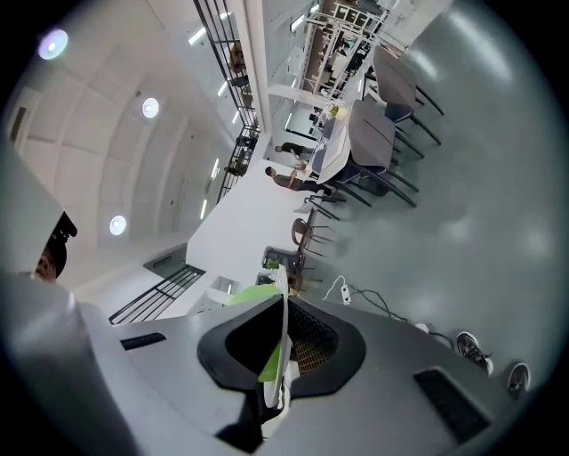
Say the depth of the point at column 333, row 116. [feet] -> roughly 3.2 ft
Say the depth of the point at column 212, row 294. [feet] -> roughly 10.8 ft
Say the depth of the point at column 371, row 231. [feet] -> roughly 4.5 ft
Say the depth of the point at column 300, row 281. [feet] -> roughly 7.6 ft
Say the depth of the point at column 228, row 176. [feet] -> roughly 18.0 ft
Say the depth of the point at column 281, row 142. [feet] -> roughly 19.9 ft
